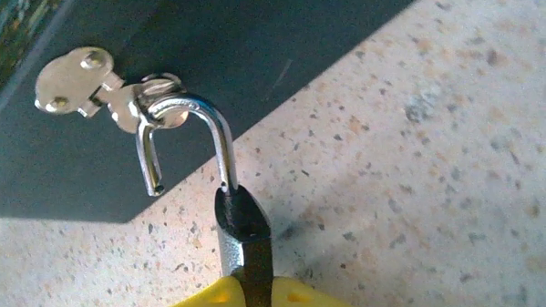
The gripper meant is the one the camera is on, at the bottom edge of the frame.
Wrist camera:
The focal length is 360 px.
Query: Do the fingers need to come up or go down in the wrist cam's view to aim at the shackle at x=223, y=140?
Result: up
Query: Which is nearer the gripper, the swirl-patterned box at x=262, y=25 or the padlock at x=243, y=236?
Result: padlock
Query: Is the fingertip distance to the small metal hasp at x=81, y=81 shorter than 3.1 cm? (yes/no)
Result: no
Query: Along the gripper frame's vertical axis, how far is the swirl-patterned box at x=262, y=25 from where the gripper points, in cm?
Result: up 6.4
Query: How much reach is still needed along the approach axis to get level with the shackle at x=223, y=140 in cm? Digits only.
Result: 2.1
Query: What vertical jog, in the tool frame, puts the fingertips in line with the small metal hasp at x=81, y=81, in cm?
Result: up 5.4
